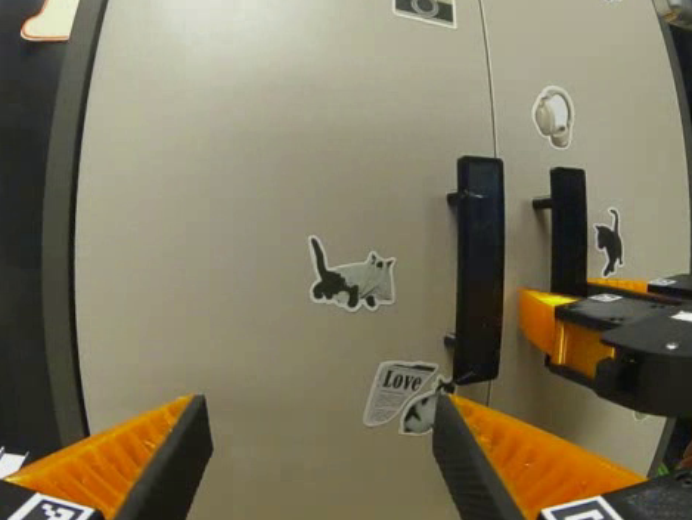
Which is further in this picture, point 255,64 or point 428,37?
point 428,37

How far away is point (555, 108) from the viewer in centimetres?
30.7

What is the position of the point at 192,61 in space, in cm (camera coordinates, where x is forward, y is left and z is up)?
(22.7, 8.5, 12.2)

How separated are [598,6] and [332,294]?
1.208 ft

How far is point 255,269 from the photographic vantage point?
249mm

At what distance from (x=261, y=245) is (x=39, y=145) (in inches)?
25.83

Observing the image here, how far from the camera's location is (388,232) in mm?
272

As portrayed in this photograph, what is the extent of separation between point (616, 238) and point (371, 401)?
0.232 metres

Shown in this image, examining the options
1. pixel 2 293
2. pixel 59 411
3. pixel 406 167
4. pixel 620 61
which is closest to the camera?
pixel 59 411

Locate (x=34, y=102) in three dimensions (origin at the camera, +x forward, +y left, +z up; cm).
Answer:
(64.5, 54.2, 28.9)

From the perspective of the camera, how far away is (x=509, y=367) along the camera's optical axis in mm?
303

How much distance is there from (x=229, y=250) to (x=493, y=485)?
0.185 meters

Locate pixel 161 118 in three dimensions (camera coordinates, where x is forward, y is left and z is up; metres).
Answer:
(0.225, 0.098, 0.082)

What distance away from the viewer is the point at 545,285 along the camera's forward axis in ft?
1.007

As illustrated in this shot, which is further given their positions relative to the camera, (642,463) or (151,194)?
(642,463)

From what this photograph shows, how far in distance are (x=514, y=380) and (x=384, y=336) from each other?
0.355 ft

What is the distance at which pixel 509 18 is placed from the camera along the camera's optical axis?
293mm

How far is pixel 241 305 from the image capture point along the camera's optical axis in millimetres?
247

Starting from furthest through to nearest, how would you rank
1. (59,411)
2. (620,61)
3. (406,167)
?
(620,61)
(406,167)
(59,411)

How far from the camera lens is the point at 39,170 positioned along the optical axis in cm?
65.9

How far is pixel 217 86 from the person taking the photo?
0.766 ft

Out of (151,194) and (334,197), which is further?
(334,197)

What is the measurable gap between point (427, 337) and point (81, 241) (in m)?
0.206
